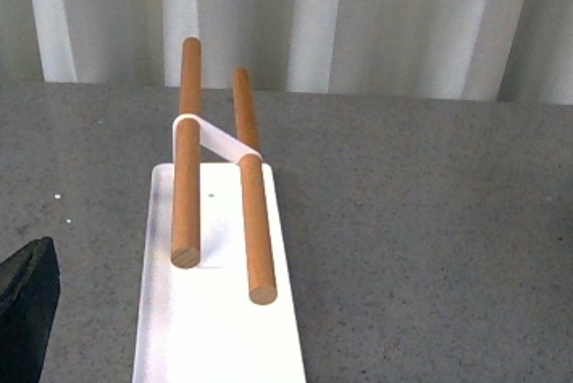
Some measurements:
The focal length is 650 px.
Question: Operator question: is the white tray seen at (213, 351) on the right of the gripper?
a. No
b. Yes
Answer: a. No

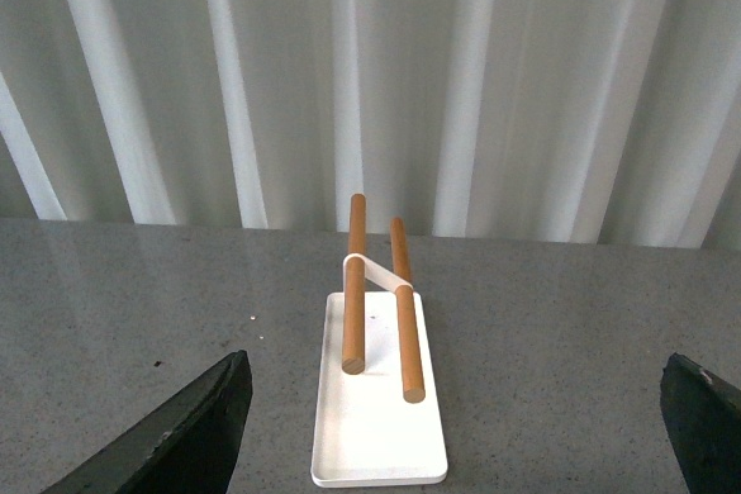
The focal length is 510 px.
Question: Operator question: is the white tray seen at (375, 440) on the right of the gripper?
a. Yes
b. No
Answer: b. No

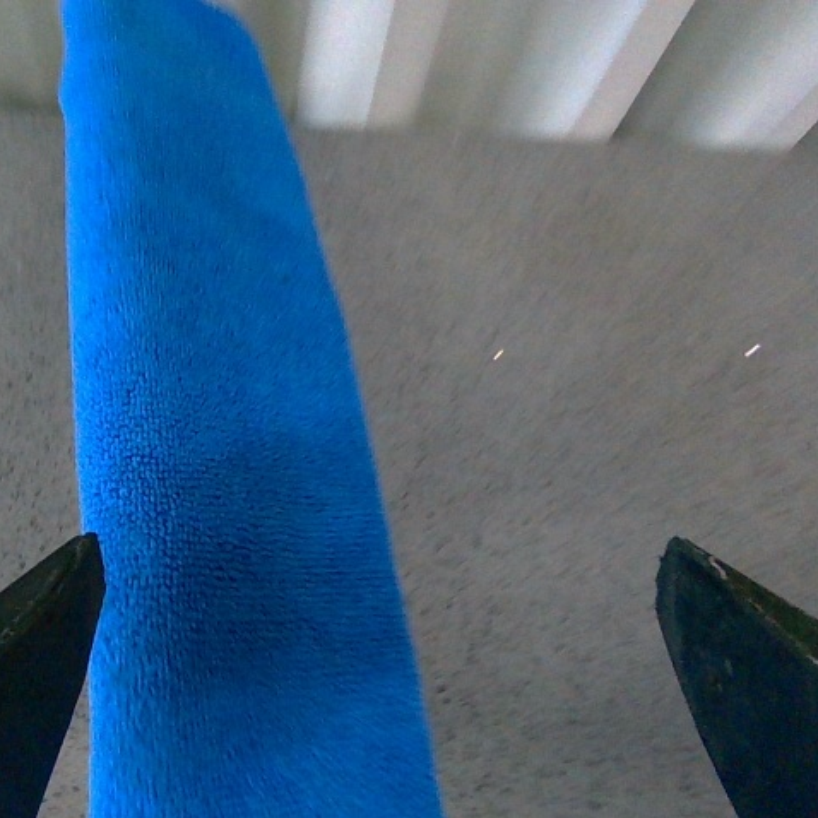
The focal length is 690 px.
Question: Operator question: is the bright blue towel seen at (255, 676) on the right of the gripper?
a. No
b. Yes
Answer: a. No

